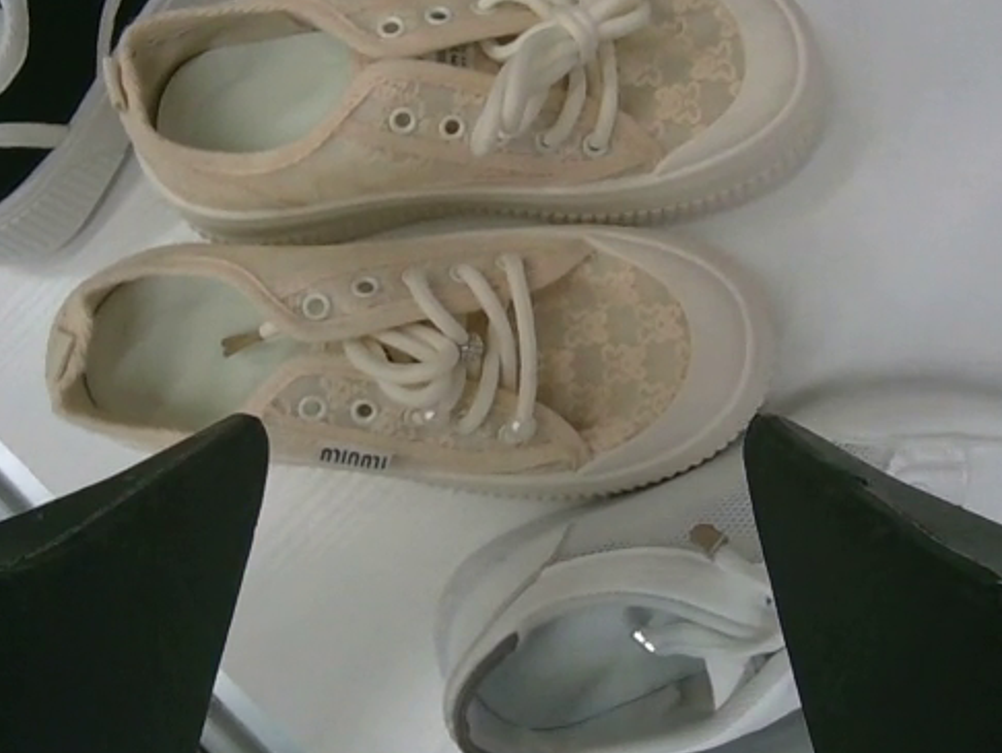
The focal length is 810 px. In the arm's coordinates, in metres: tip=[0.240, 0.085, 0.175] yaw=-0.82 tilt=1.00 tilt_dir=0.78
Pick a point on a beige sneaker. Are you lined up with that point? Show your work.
Beige sneaker: pixel (561, 362)
Spot straight below the gripper: (520, 434)
Gap right in the picture ≈ 0.013 m
Gap up in the picture ≈ 0.023 m
Picture right, in the arm's axes = (cos(yaw), sin(yaw)) = (cos(-0.82), sin(-0.82)) = (0.682, -0.731)
Picture up, in the arm's axes = (-sin(yaw), cos(yaw)) = (0.731, 0.682)
Move = gap right · picture right + gap up · picture up = 0.013 · (0.682, -0.731) + 0.023 · (0.731, 0.682) = (0.026, 0.006) m
New position = tip + move = (0.240, 0.085) + (0.026, 0.006) = (0.266, 0.091) m
Length of the move = √(0.026² + 0.006²) = 0.027 m
Lined up (within 0.02 m)? 0.027 ≥ 0.02, so no
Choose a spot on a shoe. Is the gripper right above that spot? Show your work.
Shoe: pixel (609, 636)
Spot straight below the gripper: (520, 434)
Gap right in the picture ≈ 0.029 m
Gap up in the picture ≈ -0.068 m
Picture right, in the arm's axes = (cos(yaw), sin(yaw)) = (cos(-0.82), sin(-0.82)) = (0.682, -0.731)
Picture up, in the arm's axes = (-sin(yaw), cos(yaw)) = (0.731, 0.682)
Move = gap right · picture right + gap up · picture up = 0.029 · (0.682, -0.731) + (-0.068) · (0.731, 0.682) = (-0.030, -0.068) m
New position = tip + move = (0.240, 0.085) + (-0.030, -0.068) = (0.210, 0.017) m
Length of the move = √((-0.030)² + (-0.068)²) = 0.074 m
Lined up (within 0.02 m)? 0.074 ≥ 0.02, so no
